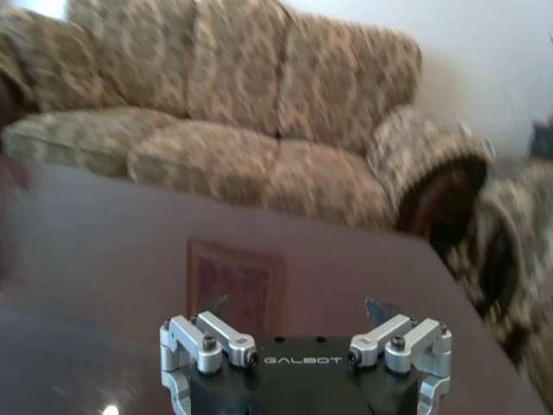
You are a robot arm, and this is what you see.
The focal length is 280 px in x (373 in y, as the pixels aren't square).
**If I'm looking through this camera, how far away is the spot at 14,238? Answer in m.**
0.516m.

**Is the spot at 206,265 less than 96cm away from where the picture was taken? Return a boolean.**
True

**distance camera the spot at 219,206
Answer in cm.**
74.9cm.

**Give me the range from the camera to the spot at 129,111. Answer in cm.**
149.6cm.

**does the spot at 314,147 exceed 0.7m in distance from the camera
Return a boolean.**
True

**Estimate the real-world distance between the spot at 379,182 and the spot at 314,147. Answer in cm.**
42.8cm.

